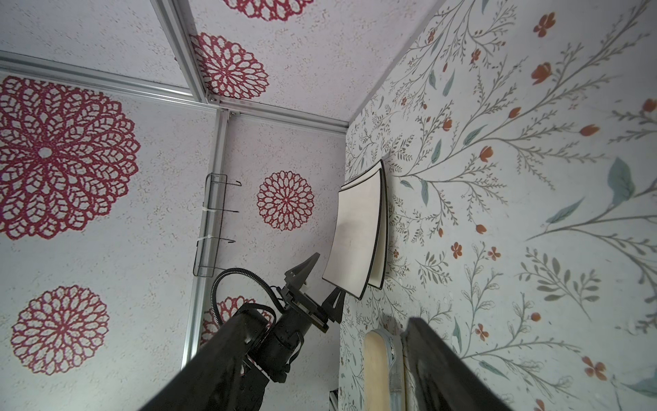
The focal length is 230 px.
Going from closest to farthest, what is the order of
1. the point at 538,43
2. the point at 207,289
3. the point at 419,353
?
1. the point at 419,353
2. the point at 538,43
3. the point at 207,289

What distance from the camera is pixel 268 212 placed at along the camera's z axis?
0.67 m

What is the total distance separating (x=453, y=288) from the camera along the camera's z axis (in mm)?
269

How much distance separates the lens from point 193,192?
616mm

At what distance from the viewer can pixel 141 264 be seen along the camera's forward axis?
561mm

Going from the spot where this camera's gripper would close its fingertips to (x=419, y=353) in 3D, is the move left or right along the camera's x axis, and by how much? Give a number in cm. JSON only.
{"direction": "right", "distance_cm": 3.3}

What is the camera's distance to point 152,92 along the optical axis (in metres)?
0.61

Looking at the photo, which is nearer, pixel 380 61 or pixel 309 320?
pixel 309 320

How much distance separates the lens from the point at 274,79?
0.57 m

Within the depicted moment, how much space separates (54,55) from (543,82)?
90.9cm

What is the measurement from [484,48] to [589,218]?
19.7cm

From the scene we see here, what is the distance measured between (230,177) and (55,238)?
0.40 m

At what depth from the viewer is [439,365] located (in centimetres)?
6.7

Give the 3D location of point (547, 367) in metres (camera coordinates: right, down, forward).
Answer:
(0.171, 0.121, 0.177)

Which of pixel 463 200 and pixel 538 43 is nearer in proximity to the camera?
pixel 538 43

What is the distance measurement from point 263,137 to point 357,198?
0.36 m

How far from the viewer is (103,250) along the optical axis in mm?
545

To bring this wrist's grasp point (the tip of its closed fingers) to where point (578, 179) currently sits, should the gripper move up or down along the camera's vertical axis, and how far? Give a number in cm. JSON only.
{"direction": "up", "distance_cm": 6.5}

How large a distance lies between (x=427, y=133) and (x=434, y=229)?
13.3 cm

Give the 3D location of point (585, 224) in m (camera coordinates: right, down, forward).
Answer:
(0.185, 0.016, 0.164)

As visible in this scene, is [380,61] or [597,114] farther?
[380,61]

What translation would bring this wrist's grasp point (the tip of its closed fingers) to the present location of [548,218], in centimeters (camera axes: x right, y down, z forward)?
(18.0, -3.7, 9.0)

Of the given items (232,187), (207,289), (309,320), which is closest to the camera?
(309,320)

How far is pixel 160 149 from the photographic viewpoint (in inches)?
24.02

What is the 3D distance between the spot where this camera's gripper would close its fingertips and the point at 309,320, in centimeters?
36.6

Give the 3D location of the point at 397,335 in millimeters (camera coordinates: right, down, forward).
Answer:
(110, 195, 355)

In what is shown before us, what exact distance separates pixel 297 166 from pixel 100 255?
0.53m
